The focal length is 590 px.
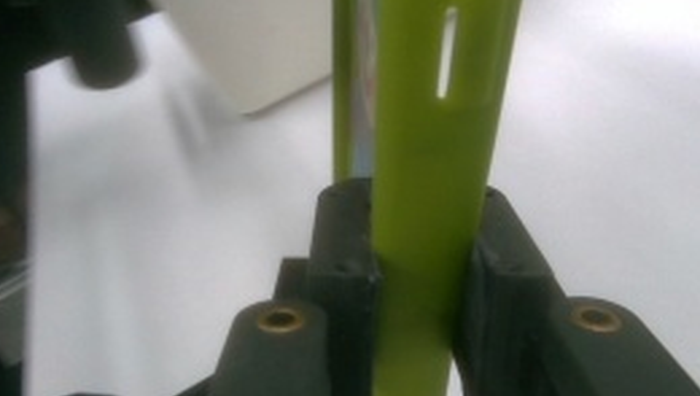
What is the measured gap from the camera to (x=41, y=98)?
44.7cm

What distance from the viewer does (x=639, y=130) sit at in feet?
0.802

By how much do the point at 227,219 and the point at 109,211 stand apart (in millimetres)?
81

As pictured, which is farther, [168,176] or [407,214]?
[168,176]

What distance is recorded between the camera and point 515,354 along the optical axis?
0.077m

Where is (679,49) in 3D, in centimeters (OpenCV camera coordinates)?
(15.4, -6.9, 27.0)

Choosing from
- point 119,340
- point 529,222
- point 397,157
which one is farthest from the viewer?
point 119,340

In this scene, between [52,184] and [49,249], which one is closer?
[49,249]

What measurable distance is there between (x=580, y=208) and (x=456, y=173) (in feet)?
0.556

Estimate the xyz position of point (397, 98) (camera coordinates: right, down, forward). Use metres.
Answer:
(0.006, -0.012, 0.071)

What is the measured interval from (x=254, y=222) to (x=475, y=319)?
211mm

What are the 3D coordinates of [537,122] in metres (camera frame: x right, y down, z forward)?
(0.086, -0.035, 0.266)

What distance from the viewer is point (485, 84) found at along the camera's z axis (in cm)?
7.0

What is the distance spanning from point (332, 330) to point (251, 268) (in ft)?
0.619

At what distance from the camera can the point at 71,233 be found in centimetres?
32.0

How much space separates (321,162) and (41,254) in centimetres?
16.1

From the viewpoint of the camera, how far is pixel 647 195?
22.2 centimetres

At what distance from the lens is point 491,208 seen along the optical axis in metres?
0.092

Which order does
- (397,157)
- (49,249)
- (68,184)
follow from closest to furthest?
(397,157)
(49,249)
(68,184)

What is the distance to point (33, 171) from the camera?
37.9 cm

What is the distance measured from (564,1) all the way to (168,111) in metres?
0.248

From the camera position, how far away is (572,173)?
24.0 centimetres
